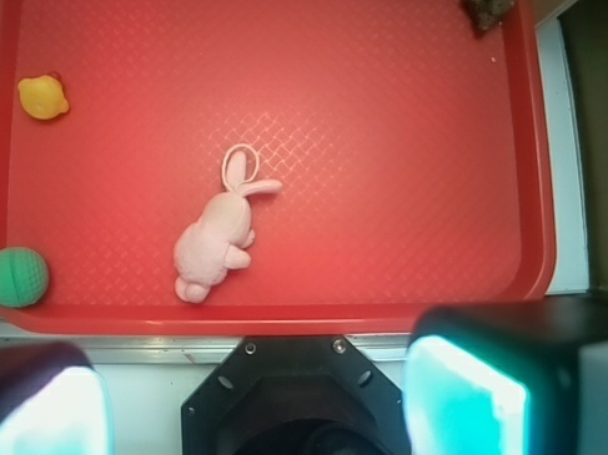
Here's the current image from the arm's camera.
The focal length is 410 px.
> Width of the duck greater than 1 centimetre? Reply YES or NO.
YES
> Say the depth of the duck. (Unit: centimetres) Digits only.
29.7
